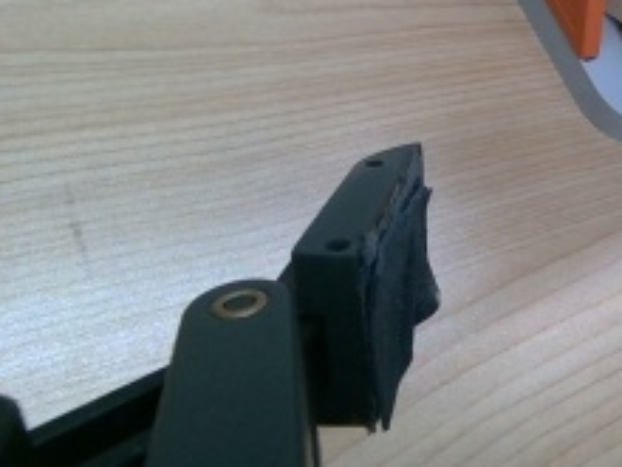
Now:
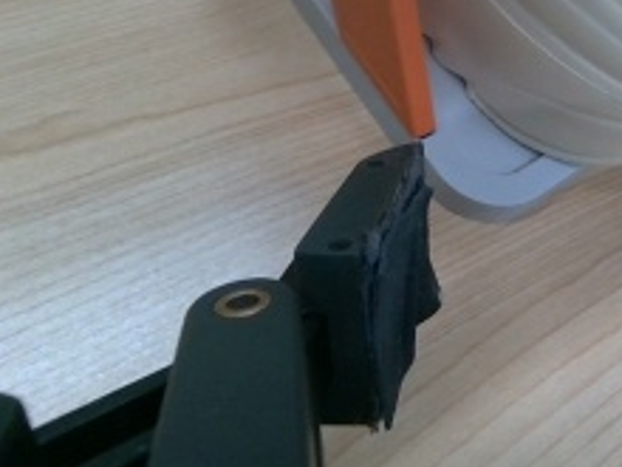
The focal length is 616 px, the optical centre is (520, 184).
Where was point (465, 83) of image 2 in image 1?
[621, 26]
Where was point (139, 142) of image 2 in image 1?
[369, 24]
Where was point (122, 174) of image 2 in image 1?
[356, 43]
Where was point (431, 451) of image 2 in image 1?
[567, 304]
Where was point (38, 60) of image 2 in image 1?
out of view
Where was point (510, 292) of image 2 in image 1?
out of view
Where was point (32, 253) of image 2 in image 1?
[290, 85]
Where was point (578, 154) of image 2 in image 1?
out of view
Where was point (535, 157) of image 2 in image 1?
out of view
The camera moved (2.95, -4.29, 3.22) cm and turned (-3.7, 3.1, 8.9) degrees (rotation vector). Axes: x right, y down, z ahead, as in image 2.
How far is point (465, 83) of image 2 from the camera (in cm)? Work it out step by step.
Match in image 1: (621, 26)
Lens distortion: small
Without the rotation = (621, 26) rotated by (3.7, -3.1, -8.9) degrees = (560, -27)
Shift in y = -27 − 83 = -110 px
Pixels from centre = -27 − 184 = -211 px
Depth = (focal length × move down − pixels from centre × move ahead) ÷ shift = (616 × (-4.29) − (-211) × 3.22) ÷ (-110) = (-2642.64 − (-679.42)) ÷ (-110) = -1963.22 ÷ (-110) = 17.8 cm
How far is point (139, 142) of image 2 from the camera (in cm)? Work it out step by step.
Match in image 1: (369, 24)
Lens distortion: small
Without the rotation = (369, 24) rotated by (3.7, -3.1, -8.9) degrees = (303, 7)
Shift in x = 303 − 139 = 164 px
Pixels from centre = 303 − 520 = -217 px
Depth = (focal length × move right − pixels from centre × move ahead) ÷ shift = (616 × 2.95 − (-217) × 3.22) ÷ 164 = (1817.2 − (-698.74)) ÷ 164 = 2515.94 ÷ 164 = 15.3 cm
